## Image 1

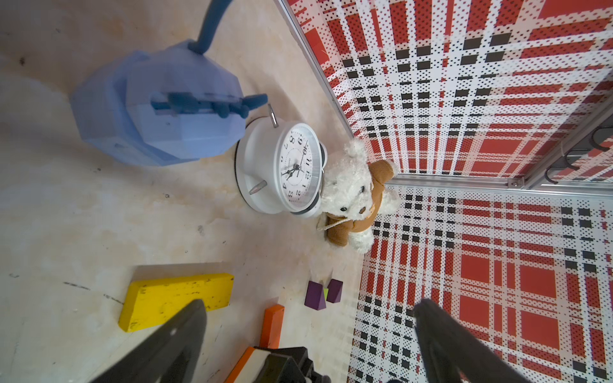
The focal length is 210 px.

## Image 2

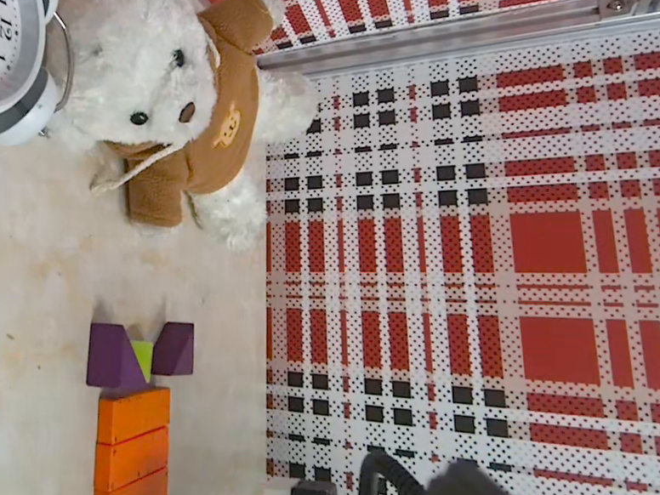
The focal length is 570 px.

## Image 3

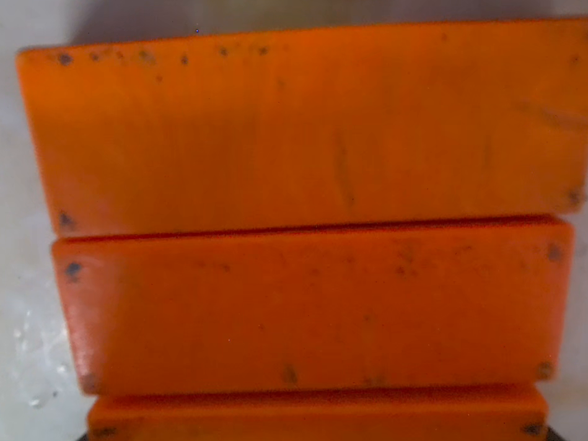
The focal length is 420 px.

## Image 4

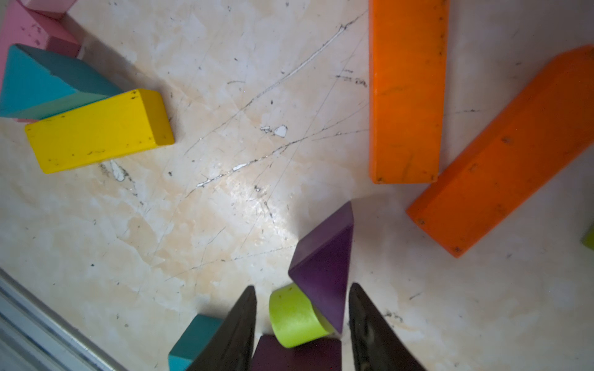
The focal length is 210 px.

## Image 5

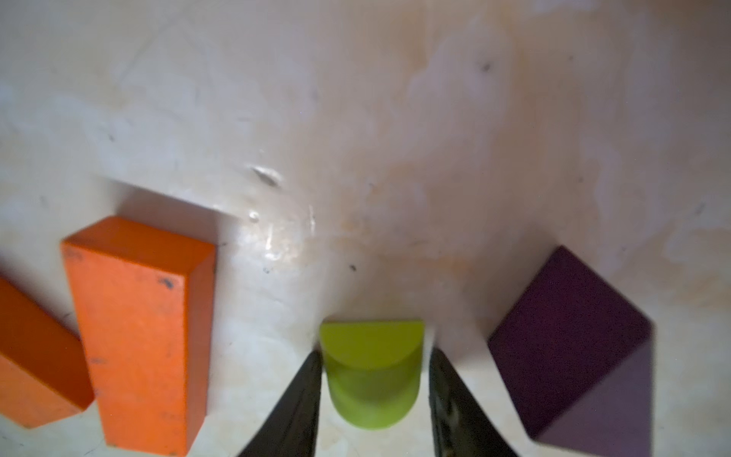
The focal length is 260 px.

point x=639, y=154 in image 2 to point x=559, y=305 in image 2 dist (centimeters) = 18.4
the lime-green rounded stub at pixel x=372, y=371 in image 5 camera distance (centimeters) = 7.9
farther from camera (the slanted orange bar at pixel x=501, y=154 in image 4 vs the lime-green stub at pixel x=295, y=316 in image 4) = lime-green stub
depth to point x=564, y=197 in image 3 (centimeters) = 6.7
